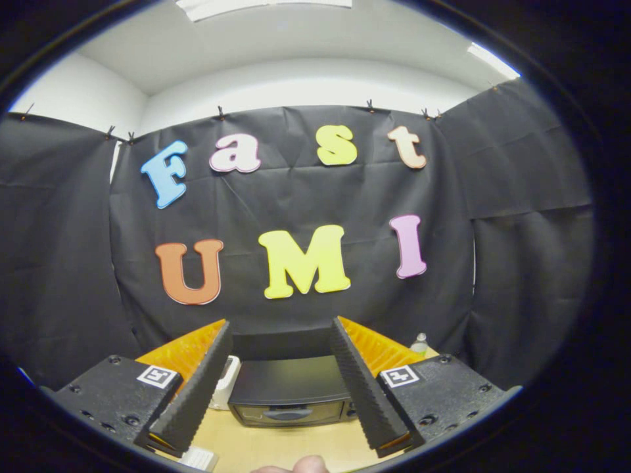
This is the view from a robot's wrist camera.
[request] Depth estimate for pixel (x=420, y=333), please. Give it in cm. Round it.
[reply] 89
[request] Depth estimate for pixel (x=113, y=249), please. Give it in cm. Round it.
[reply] 64
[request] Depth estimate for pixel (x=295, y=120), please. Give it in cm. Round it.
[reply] 89
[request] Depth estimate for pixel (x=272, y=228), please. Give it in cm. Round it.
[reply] 84
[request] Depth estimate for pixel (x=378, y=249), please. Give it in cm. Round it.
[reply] 90
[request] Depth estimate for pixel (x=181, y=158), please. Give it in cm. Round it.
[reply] 80
